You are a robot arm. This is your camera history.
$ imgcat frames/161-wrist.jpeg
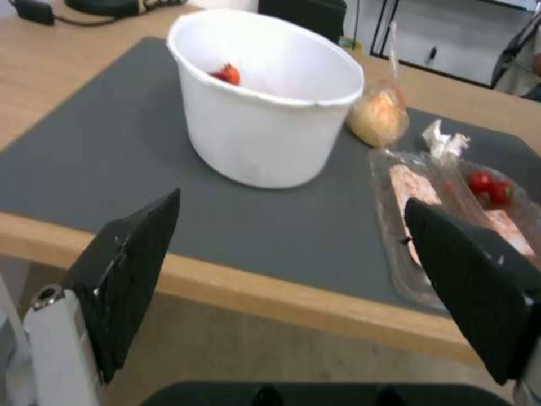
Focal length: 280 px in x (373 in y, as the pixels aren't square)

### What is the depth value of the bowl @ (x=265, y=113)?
About 24.6 centimetres

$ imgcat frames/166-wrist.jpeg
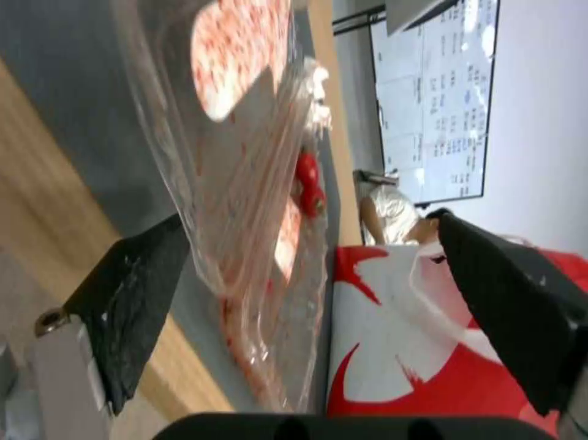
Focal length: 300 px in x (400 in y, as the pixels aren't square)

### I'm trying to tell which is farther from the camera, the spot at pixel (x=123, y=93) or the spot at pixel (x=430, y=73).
The spot at pixel (x=430, y=73)

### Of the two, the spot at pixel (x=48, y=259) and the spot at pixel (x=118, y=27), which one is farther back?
The spot at pixel (x=118, y=27)

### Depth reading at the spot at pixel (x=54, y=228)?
About 8.7 centimetres

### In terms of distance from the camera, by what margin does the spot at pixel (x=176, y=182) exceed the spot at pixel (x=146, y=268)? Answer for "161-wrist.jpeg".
About 20.0 centimetres

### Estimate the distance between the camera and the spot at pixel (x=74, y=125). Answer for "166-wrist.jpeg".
About 9.4 centimetres

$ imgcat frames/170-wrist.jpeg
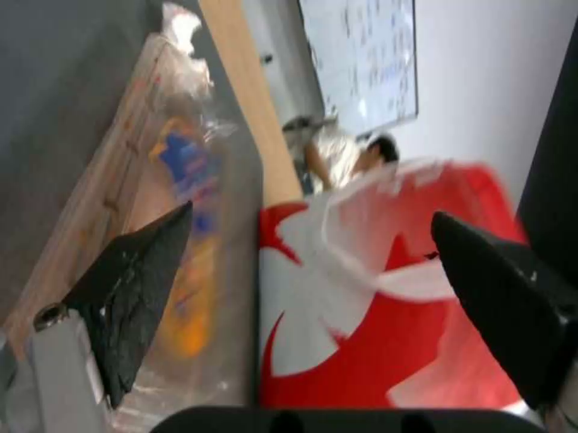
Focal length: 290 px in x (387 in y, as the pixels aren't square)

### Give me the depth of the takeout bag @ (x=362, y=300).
About 29.1 centimetres

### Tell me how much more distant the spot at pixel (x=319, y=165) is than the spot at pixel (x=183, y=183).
About 175.5 centimetres

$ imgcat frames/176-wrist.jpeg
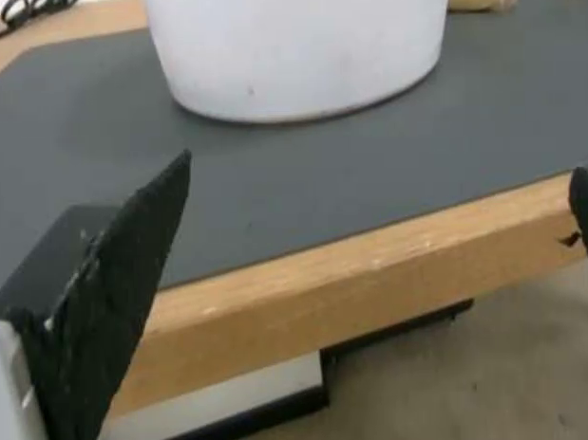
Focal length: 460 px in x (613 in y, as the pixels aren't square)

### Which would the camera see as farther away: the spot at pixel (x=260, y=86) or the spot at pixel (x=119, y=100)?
The spot at pixel (x=119, y=100)

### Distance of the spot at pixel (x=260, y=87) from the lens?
About 24.0 centimetres

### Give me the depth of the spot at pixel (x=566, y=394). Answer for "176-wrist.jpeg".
About 102.8 centimetres

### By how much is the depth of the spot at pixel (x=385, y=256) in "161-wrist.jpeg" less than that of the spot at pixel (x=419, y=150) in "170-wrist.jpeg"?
297.7 centimetres

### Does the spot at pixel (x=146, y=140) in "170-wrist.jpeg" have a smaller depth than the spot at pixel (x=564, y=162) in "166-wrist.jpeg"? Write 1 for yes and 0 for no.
1

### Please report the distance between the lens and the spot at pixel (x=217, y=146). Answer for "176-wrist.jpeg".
About 24.6 centimetres

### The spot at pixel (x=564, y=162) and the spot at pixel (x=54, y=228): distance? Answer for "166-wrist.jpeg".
About 354.2 centimetres

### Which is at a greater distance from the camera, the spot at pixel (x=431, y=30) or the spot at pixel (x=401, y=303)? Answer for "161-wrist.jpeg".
The spot at pixel (x=431, y=30)

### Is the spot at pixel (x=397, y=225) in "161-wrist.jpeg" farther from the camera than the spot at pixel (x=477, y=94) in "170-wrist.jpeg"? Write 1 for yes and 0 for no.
0

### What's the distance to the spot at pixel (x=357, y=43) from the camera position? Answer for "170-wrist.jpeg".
About 274.2 centimetres

